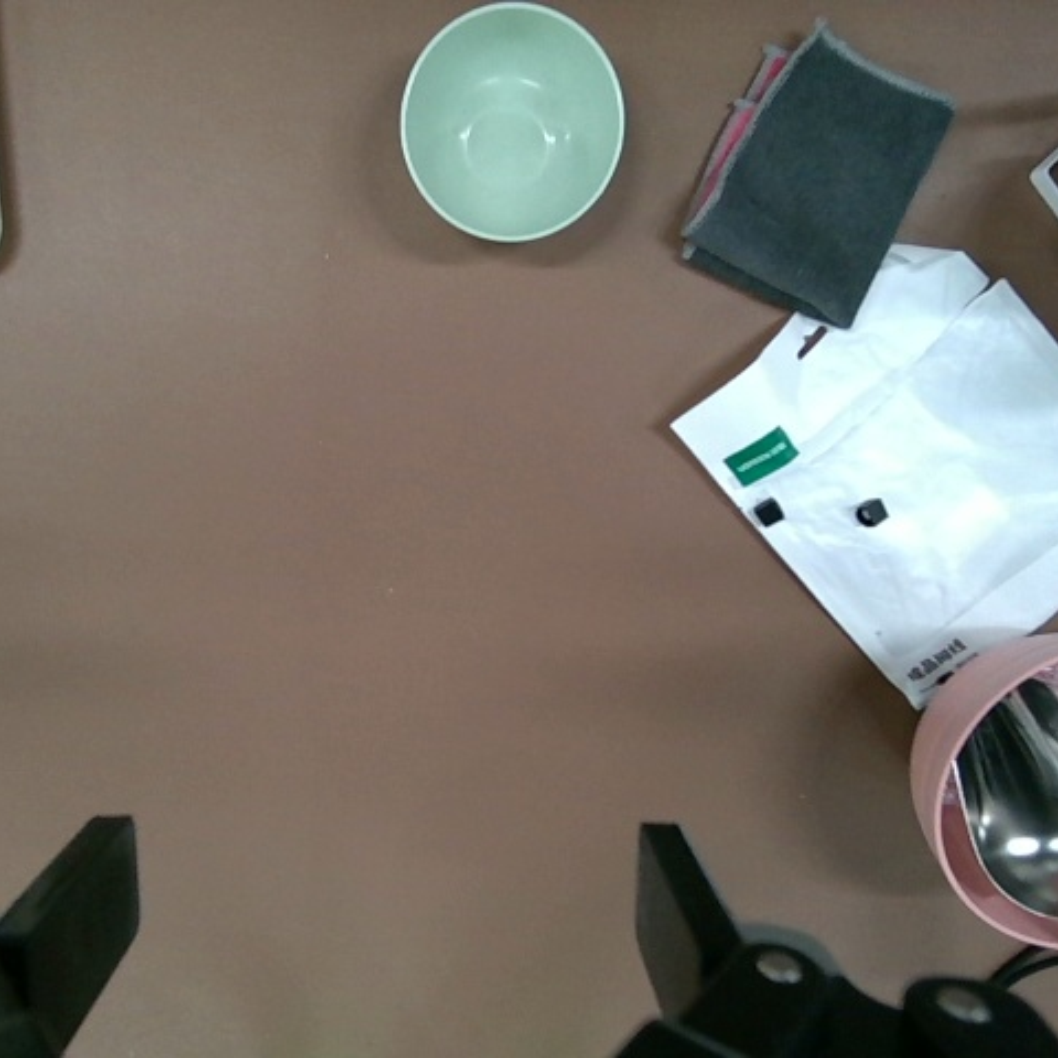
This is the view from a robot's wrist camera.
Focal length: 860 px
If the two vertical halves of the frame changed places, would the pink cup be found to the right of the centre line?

no

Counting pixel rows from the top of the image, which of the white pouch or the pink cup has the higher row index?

the pink cup

